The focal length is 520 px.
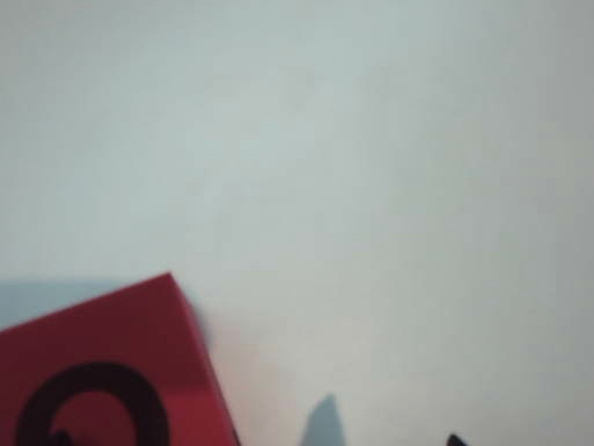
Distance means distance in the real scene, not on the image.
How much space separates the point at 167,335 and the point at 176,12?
0.134 metres

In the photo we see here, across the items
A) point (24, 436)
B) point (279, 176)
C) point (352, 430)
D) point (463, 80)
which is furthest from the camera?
point (463, 80)

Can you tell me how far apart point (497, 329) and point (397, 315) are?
34 millimetres

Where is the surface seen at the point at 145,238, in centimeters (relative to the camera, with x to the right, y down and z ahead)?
(-4.9, 0.5, 17.1)

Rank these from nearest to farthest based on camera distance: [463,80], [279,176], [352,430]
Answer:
1. [352,430]
2. [279,176]
3. [463,80]

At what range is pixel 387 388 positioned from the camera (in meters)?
0.164

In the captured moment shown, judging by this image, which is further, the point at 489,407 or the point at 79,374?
the point at 489,407

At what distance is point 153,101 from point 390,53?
0.296 feet

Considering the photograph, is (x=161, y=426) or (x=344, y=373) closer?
(x=161, y=426)

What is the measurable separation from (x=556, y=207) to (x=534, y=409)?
0.072 m

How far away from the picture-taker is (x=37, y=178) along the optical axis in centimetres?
17.3

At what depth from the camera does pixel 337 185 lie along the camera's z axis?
184 millimetres

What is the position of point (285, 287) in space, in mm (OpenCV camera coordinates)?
(-4, 21, 171)

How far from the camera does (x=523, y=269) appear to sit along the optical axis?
0.597 feet

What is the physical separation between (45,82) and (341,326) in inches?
5.10

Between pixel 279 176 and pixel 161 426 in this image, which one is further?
pixel 279 176

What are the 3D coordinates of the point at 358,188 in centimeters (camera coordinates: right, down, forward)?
(2.2, -1.2, 18.5)

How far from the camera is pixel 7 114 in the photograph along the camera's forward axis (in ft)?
0.587

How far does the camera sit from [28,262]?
0.165 m

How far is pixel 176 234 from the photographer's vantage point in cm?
17.2

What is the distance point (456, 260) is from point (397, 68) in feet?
0.250

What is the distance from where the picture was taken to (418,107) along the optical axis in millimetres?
198

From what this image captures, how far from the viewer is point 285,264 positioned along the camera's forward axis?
0.569 feet
